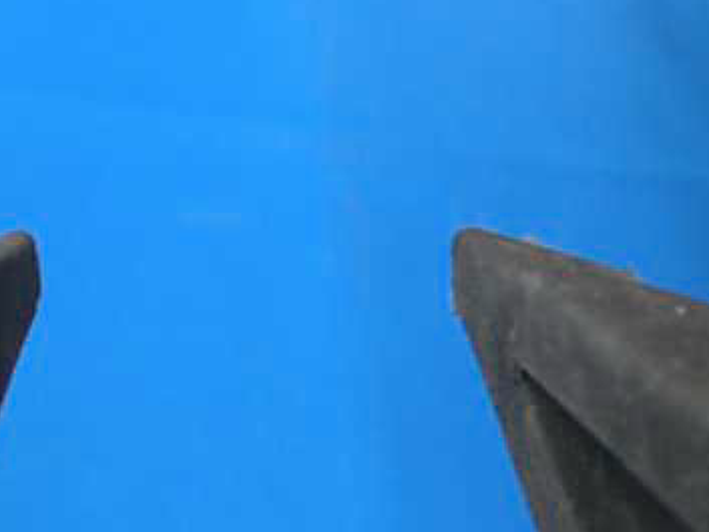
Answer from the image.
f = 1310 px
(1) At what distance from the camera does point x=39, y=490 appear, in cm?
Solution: 43.4 cm
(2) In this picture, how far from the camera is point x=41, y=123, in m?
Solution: 0.563 m
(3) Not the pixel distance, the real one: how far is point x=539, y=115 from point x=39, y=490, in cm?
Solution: 31.3 cm
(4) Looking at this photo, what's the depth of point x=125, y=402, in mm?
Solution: 467 mm
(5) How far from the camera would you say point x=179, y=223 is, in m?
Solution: 0.537 m
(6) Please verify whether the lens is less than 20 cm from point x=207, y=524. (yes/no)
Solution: no
